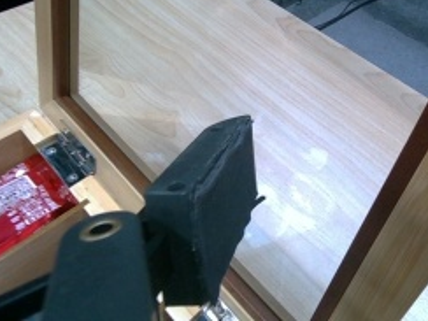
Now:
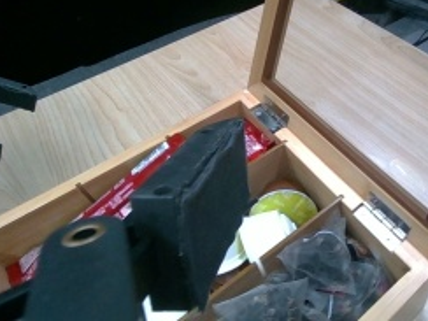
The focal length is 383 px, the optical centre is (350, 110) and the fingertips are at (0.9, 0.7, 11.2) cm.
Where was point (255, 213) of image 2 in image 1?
out of view
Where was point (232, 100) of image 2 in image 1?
[8, 130]
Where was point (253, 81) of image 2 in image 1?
[44, 98]
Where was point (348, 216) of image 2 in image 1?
out of view
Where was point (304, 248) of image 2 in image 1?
out of view
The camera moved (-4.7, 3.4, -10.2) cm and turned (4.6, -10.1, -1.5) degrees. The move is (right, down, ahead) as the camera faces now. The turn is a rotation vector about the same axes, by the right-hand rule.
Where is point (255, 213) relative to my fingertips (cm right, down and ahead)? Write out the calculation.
Match in image 1: out of view, so can't triangulate
Depth ≈ 28.4 cm
Right of the camera = (x - centre x) · depth / focal length = (255 - 350) · 28.4 / 383 = -7.0 cm
Down from the camera = (y - centre y) · depth / focal length = (213 - 110) · 28.4 / 383 = 7.6 cm
From the fingertips = (right, down, depth) - fingertips = (-7.0, 7.6, 28.4) - (0.9, 0.7, 11.2) = (-7.9, 6.9, 17.2) cm
Is that point where the fingertips would close? no
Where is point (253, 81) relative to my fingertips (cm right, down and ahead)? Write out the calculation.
Match in image 1: (44, 98)
Lens distortion: small
Corrected for the turn = (44, 98) rotated by (-4.6, 10.1, 1.5) degrees = (142, 122)
Disparity in x = 142 - 253 = -111 px
Pixels from centre = 142 - 350 = -208 px
Depth = (focal length · move right - pixels from centre · move ahead) / disparity = (383 · (-4.7) - (-208) · (-10.2)) / (-111) = (-1800.1 - 2121.6) / (-111) = -3921.7 / (-111) = 35.3 cm
Right of the camera = (x - centre x) · depth / focal length = (253 - 350) · 35.3 / 383 = -8.9 cm
Down from the camera = (y - centre y) · depth / focal length = (81 - 110) · 35.3 / 383 = -2.7 cm
From the fingertips = (right, down, depth) - fingertips = (-8.9, -2.7, 35.3) - (0.9, 0.7, 11.2) = (-9.8, -3.4, 24.1) cm
Is that point where the fingertips would close? no
